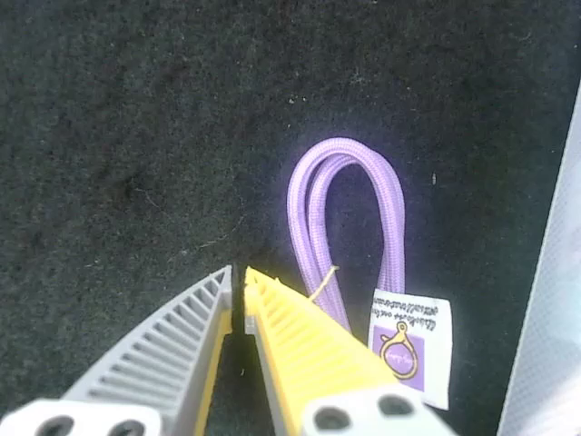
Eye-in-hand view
how far the purple strap seen at column 349, row 210 from pixel column 400, row 259
Round it.
Answer: 2 centimeters
At what distance from the camera does the purple strap seen at column 349, row 210 appear? Round it.
Answer: 14 centimeters
How long would a straight line from pixel column 461, row 20 to pixel column 315, row 17 be? Round it.
Answer: 5 centimeters
In this picture, how far from the camera is pixel column 400, row 259? Round it.
Answer: 14 centimeters
